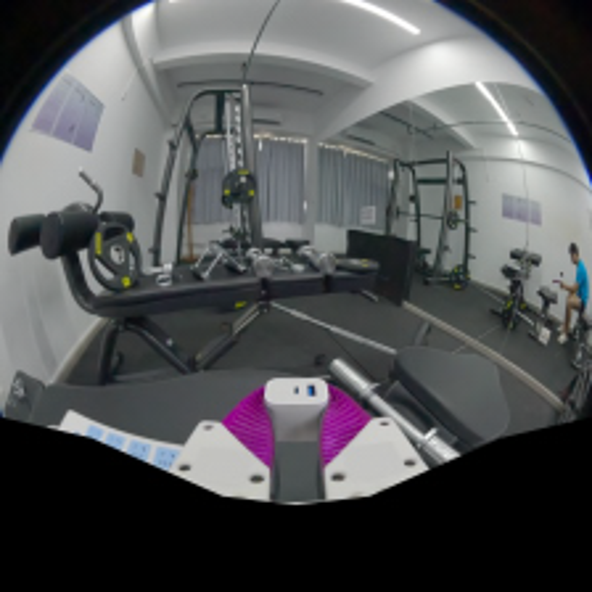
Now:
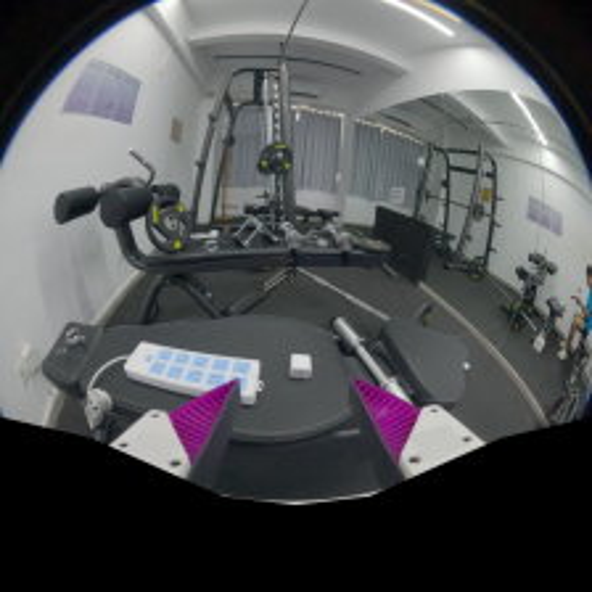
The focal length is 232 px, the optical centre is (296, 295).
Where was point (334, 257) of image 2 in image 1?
[314, 283]
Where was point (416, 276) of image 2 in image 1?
[399, 295]
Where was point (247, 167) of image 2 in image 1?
[211, 202]
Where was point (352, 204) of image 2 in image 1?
[321, 233]
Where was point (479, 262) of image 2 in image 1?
[459, 271]
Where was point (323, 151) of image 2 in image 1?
[288, 180]
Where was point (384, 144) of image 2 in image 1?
[348, 166]
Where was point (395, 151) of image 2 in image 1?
[360, 173]
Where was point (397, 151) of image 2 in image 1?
[362, 173]
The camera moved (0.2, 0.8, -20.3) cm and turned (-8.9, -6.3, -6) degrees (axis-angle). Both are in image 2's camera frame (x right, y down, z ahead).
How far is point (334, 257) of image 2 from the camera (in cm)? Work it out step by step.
Same point in image 1: (314, 283)
Lens distortion: small
Corrected for the turn = (314, 283) rotated by (8.9, 6.3, 6) degrees = (344, 249)
Shift in x = 344 − 334 = 10 px
Pixels from centre = 344 − 296 = 48 px
Depth = (focal length × move right − pixels from centre × move ahead) / shift = (232 × 0.2 − 48 × (-20.3)) / 10 = (46.4 − (-974.4)) / 10 = 1020.8 / 10 = 102.1 cm
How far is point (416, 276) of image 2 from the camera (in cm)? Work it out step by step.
Same point in image 1: (399, 295)
Lens distortion: too large to triangulate
Estimated depth ≈ 232.6 cm
